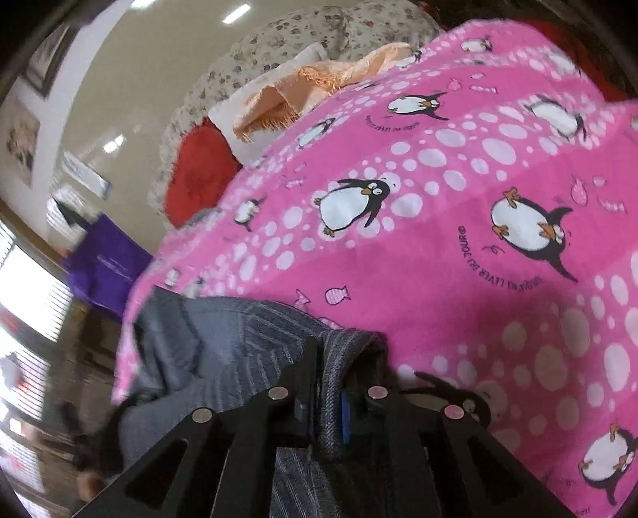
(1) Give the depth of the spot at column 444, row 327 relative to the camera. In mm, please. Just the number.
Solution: 102
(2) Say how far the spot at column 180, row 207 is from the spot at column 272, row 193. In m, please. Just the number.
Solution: 0.697
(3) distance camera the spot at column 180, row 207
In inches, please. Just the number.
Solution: 28.6
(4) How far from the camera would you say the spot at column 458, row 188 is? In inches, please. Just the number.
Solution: 4.5
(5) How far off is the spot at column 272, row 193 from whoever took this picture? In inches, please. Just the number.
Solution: 8.6
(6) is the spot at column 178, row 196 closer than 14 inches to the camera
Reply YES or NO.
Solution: NO
